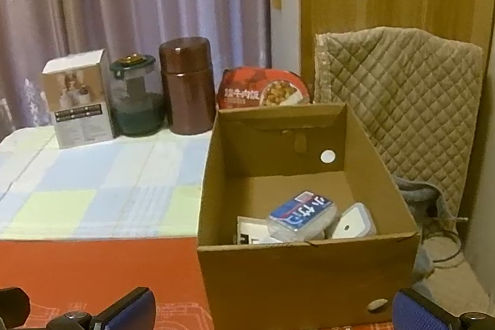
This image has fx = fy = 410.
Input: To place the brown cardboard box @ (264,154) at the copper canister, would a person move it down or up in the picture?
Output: up
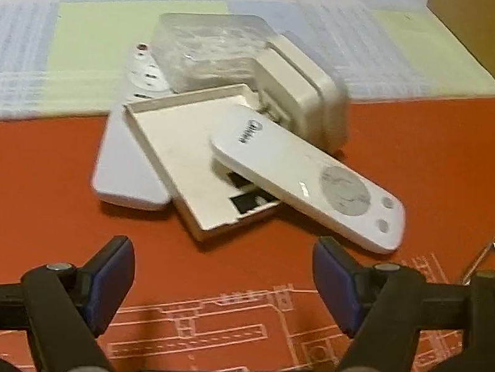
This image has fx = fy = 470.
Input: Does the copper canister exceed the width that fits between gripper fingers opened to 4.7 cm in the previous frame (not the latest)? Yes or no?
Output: yes
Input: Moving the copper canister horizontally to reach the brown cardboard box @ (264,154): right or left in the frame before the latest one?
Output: right
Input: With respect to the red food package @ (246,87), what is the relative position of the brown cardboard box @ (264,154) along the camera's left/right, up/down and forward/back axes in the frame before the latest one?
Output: 4.1 cm right, 15.6 cm down and 15.2 cm back
